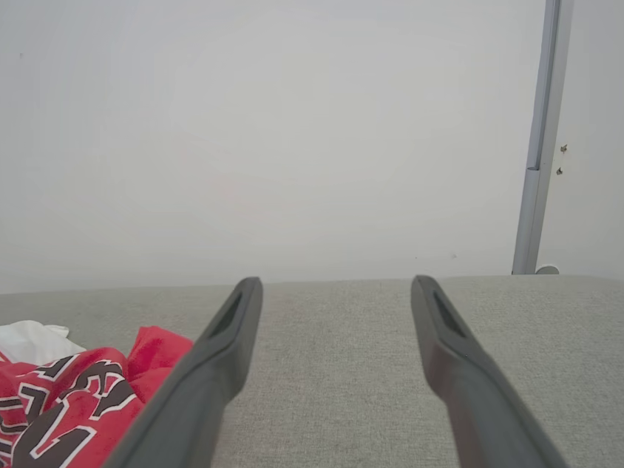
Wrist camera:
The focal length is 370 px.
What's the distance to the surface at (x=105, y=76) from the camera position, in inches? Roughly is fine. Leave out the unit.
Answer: 22
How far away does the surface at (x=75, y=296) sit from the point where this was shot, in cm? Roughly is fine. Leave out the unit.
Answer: 54
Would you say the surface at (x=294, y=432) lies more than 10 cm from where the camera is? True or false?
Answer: True.
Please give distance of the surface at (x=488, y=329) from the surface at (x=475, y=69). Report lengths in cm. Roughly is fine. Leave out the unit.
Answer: 38
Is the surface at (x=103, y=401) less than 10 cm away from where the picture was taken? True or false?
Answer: False.
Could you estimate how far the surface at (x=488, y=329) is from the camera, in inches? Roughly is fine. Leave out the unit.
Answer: 14
